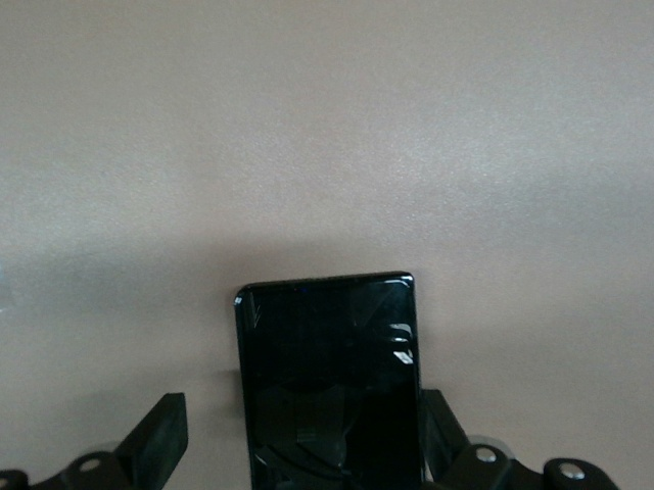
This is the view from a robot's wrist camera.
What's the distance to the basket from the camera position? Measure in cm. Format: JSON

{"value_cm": null}

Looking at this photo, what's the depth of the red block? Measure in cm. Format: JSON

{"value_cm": null}

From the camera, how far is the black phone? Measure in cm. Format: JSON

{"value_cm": 15.7}

